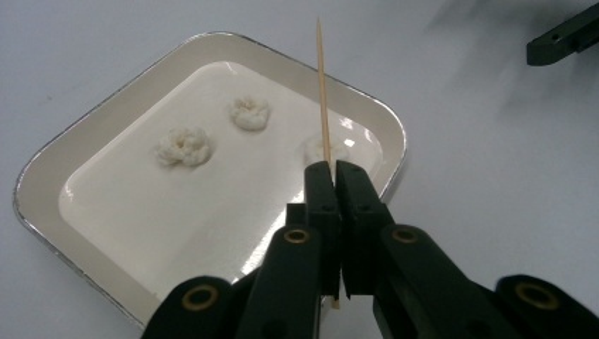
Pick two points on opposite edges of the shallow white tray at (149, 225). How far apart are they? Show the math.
True span ≈ 15.1 cm
Opposite edges: (71, 265), (317, 80)
Span in pixels = sqrt((317 - 71)^2 + (265 - 80)^2) = 308 px
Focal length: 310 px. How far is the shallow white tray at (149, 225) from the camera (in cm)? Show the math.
Depth = focal length * true span / span in pixels = 310 * 15.1 / 308 = 15.2 cm
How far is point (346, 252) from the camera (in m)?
0.081
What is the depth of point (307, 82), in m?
0.186
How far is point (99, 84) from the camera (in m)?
0.197
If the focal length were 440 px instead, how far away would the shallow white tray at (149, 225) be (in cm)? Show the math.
Depth = focal length * true span / span in pixels = 440 * 15.1 / 308 = 21.6 cm
